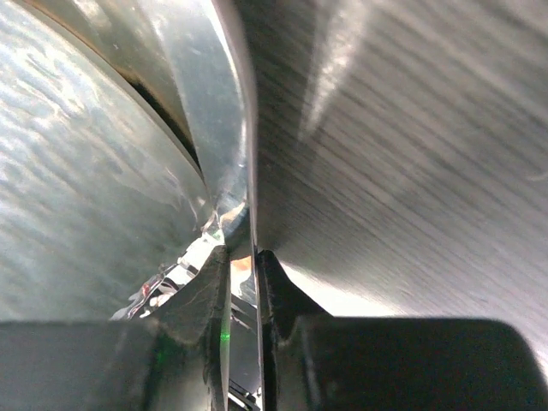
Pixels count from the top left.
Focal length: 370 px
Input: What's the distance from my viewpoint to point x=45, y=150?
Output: 89 millimeters
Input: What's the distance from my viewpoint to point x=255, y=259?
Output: 126 millimeters
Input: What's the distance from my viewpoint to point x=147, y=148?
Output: 96 millimeters
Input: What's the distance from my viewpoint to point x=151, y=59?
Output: 86 millimeters
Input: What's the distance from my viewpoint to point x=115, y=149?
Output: 93 millimeters
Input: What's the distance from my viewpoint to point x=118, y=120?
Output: 92 millimeters
